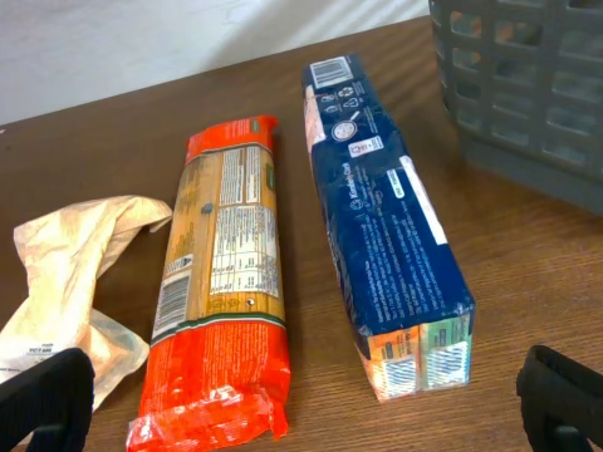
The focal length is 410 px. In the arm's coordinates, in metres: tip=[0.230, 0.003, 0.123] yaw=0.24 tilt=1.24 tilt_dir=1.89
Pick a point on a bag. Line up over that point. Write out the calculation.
Bag: at (220, 276)
Spot straight below the gripper: below the picture
Error right in the picture ≈ -0.089 m
Error up in the picture ≈ 0.120 m
Picture right, in the arm's axes = (cos(yaw), sin(yaw)) = (cos(0.24), sin(0.24)) = (0.971, 0.238)
Picture up, in the arm's axes = (-sin(yaw), cos(yaw)) = (-0.238, 0.971)
Move = error right × picture right + error up × picture up = -0.089 × (0.971, 0.238) + 0.120 × (-0.238, 0.971) = (-0.115, 0.095) m
Goal = tip + move = (0.230, 0.003) + (-0.115, 0.095) = (0.115, 0.098) m
Length of the move = √((-0.115)² + 0.095²) = 0.149 m
Already lined up (within 0.02 m)? 0.149 ≥ 0.02, so no
